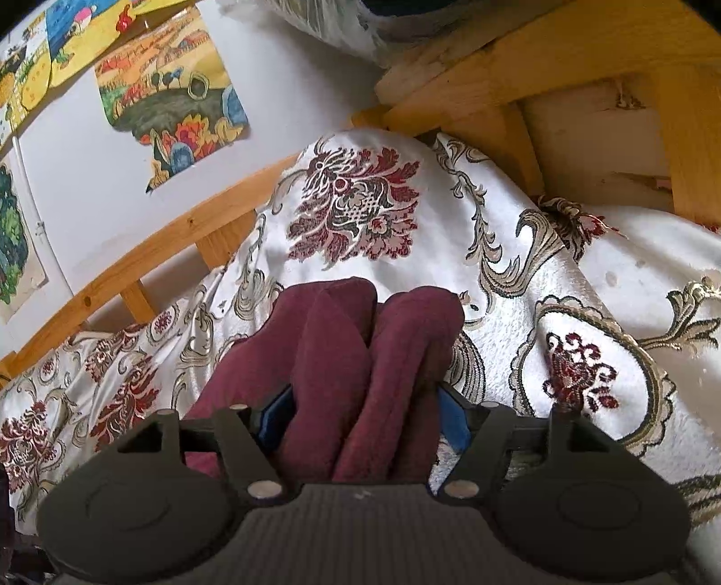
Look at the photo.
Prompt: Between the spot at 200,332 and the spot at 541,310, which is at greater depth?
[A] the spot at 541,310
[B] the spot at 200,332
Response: [B] the spot at 200,332

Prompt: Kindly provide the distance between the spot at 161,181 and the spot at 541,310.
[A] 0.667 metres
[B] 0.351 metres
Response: [A] 0.667 metres

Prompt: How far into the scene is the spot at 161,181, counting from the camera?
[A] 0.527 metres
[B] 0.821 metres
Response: [A] 0.527 metres

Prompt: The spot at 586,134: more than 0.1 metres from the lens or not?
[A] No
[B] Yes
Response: [B] Yes

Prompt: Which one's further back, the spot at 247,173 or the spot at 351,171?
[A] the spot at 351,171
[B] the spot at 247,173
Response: [B] the spot at 247,173

